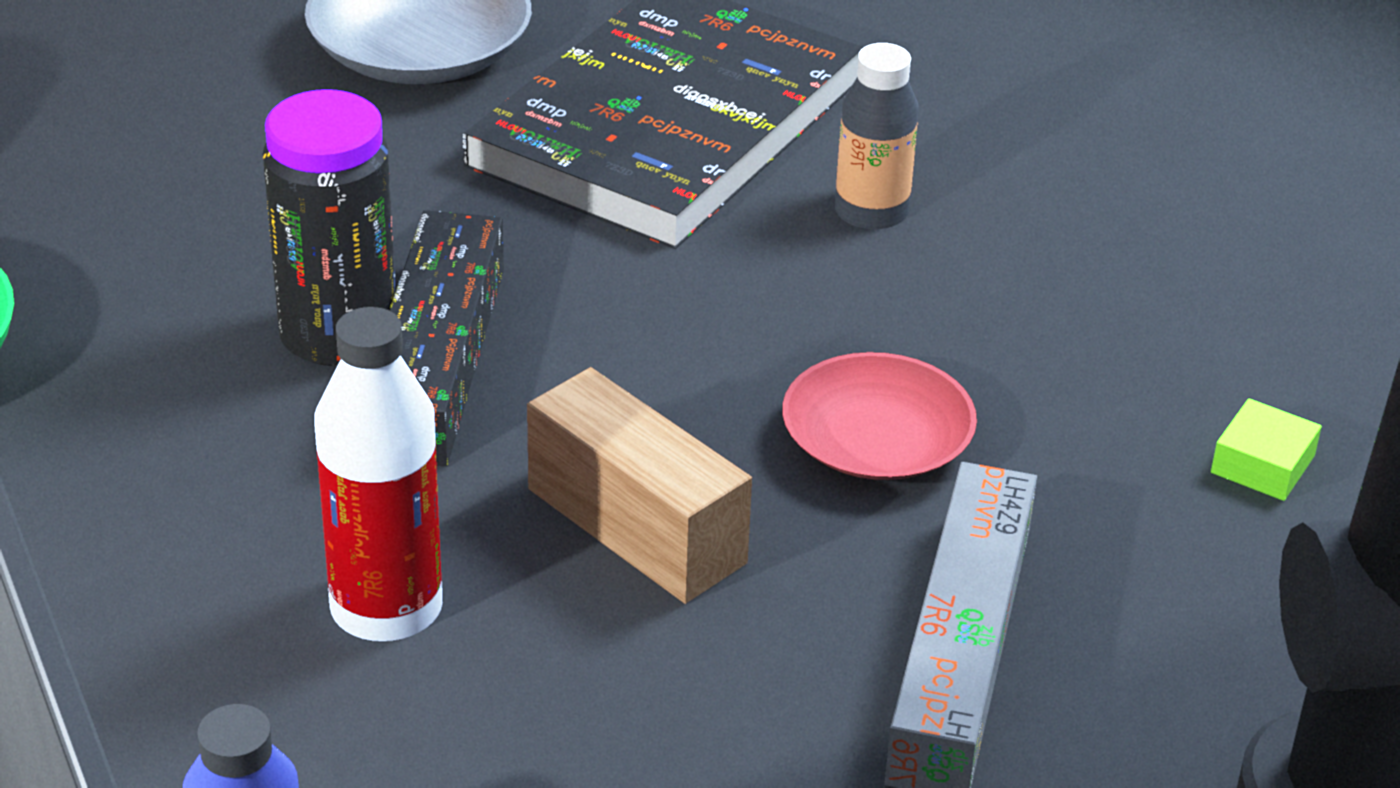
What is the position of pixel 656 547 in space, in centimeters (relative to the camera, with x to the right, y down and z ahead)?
(-2.2, 7.7, 133.0)

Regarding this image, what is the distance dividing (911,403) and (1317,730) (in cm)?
35.4

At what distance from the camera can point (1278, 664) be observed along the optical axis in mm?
1313

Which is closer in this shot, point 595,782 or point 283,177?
point 595,782

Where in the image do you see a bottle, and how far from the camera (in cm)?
(877, 140), 155.0 cm

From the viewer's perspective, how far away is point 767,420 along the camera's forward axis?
1.448m

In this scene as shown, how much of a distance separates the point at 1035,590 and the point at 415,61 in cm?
59.7

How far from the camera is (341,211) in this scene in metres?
1.403

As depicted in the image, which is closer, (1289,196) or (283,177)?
(283,177)

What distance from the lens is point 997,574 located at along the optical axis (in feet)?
4.263

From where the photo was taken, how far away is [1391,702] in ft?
3.738

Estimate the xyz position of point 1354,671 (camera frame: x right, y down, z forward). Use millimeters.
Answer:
(274, 116, 1111)

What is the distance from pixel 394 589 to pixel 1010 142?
1.871 ft

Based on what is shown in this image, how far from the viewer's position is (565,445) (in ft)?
4.434

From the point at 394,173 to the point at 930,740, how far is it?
57.9 centimetres

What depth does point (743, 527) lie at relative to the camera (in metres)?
1.338

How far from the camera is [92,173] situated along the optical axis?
1.612 metres

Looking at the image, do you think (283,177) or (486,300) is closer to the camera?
(283,177)
